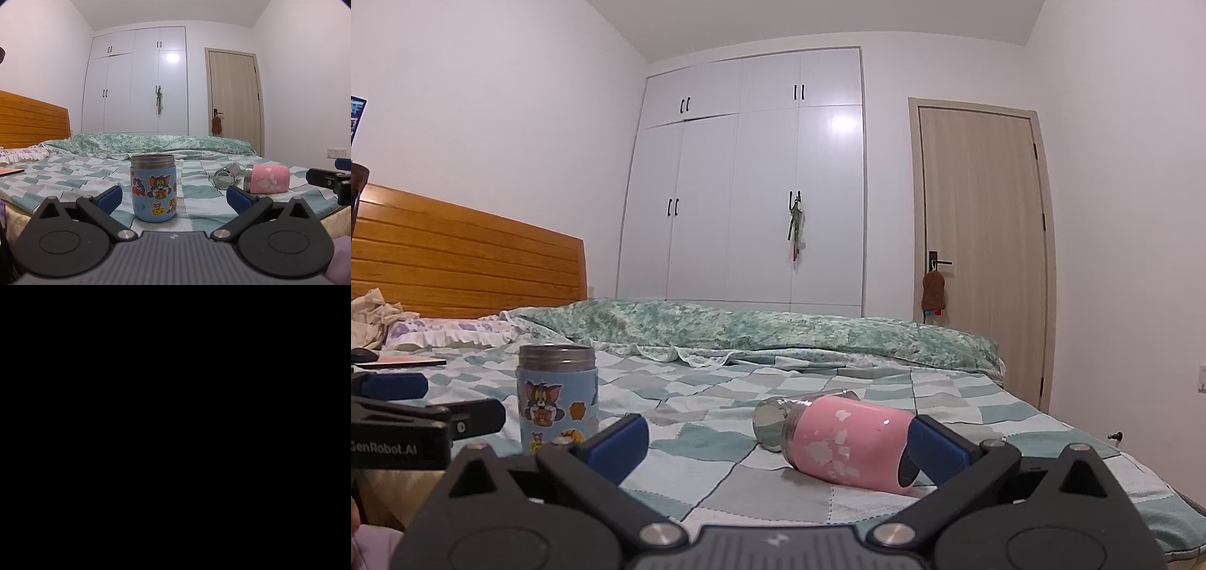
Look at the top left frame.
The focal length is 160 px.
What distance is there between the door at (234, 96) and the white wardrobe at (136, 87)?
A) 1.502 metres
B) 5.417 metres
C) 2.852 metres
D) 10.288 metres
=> A
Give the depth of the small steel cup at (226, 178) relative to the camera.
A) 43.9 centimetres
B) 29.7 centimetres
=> A
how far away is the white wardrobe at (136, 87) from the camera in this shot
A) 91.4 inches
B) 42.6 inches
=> A
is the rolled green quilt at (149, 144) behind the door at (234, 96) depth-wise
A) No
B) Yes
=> A
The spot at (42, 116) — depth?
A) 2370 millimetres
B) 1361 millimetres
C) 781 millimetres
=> B
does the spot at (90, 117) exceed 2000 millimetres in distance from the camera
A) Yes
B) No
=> A
